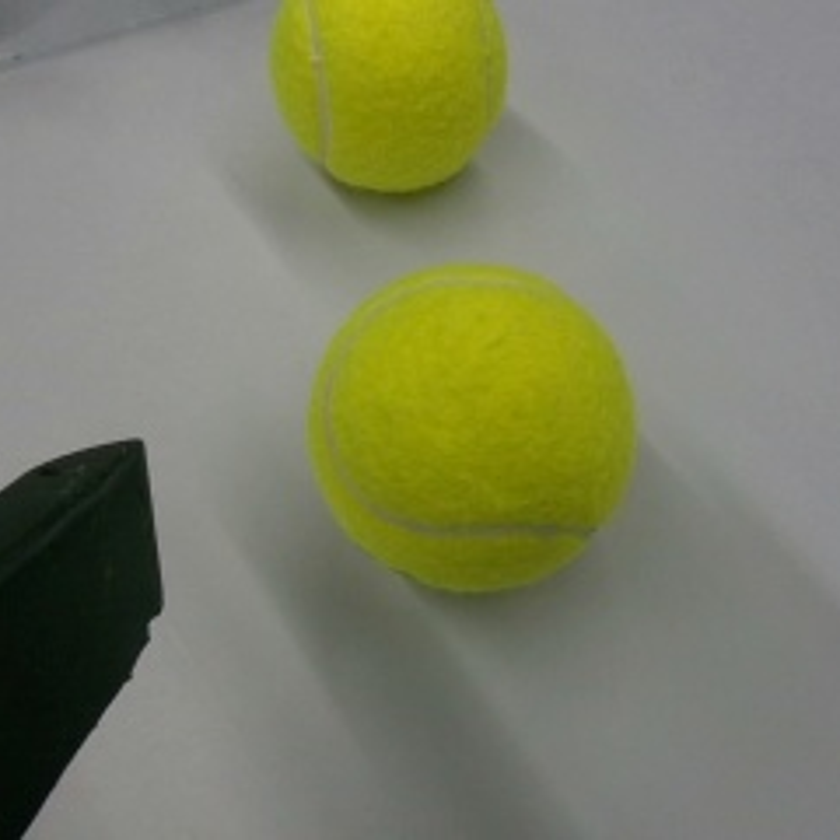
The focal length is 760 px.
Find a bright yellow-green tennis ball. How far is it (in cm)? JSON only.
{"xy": [390, 64], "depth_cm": 18.7}
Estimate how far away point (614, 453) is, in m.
0.137
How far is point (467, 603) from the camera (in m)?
0.173
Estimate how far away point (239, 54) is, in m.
0.268
